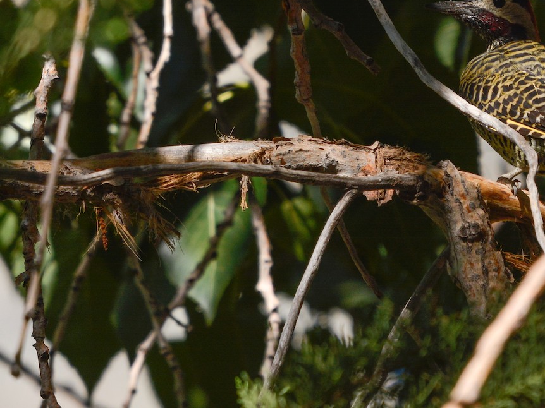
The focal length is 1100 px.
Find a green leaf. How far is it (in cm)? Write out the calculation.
Location: (198, 248)
Opposite edges: (206, 319), (227, 181)
Size in the image = sqrt((227 - 206)^2 + (319 - 181)^2) = 140 px
Real size ≈ 11.2 cm
Distance = focal length * real size / size in the image = 1100 * 11.2 / 140 = 88.0 cm
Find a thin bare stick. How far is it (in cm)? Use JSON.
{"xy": [440, 86], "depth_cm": 65.3}
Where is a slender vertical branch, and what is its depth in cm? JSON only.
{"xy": [296, 40], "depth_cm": 69.4}
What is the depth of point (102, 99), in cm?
92.9
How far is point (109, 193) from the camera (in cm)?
61.2
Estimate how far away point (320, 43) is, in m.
0.92
